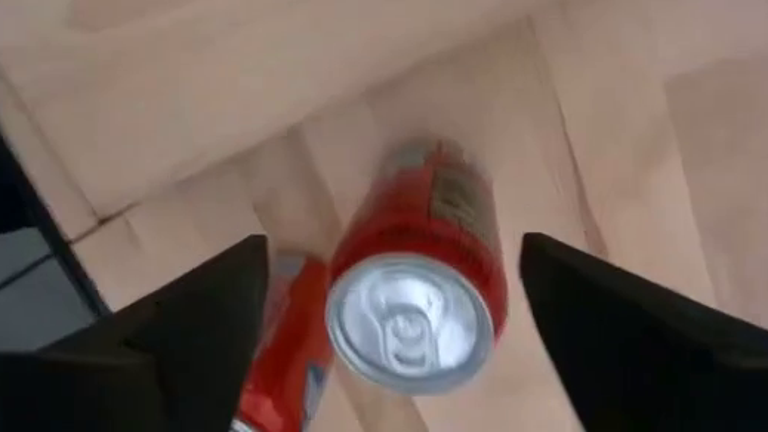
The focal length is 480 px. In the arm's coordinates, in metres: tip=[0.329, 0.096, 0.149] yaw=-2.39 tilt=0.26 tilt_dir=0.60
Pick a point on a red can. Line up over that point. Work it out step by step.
Red can: at (415, 308)
Going straight down, the gripper lands at: (450, 112)
Offset right in the image ≈ 0.001 m
Offset up in the image ≈ -0.037 m
Image right, in the arm's axes = (cos(yaw), sin(yaw)) = (cos(-2.39), sin(-2.39)) = (-0.731, -0.683)
Image up, in the arm's axes = (-sin(yaw), cos(yaw)) = (0.683, -0.731)
Move = offset right × image right + offset up × image up = 0.001 × (-0.731, -0.683) + (-0.037) × (0.683, -0.731) = (-0.026, 0.026) m
Goal = tip + move = (0.329, 0.096) + (-0.026, 0.026) = (0.303, 0.122) m
Distance to move = √((-0.026)² + 0.026²) = 0.037 m
Already lined up (within 0.02 m)? 0.037 ≥ 0.02, so no
